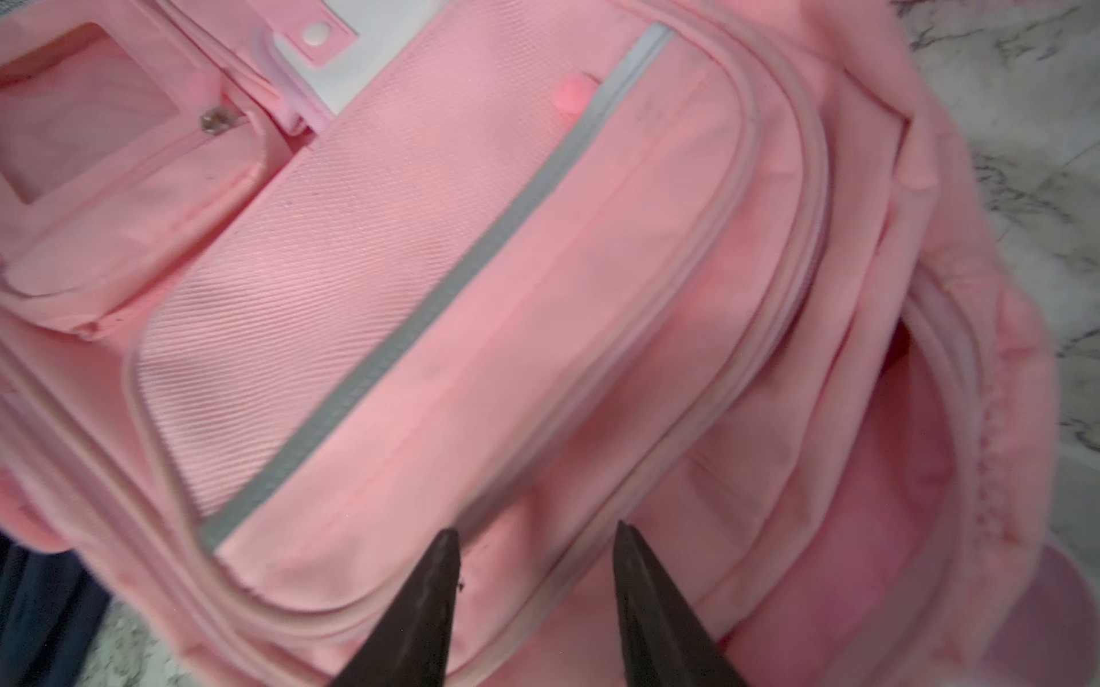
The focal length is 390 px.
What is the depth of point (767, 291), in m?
0.105
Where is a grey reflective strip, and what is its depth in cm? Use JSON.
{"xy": [345, 397], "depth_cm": 10.6}
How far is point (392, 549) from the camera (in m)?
0.105
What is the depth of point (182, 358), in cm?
11.9
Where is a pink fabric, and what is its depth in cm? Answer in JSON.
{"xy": [742, 356], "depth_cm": 10.3}
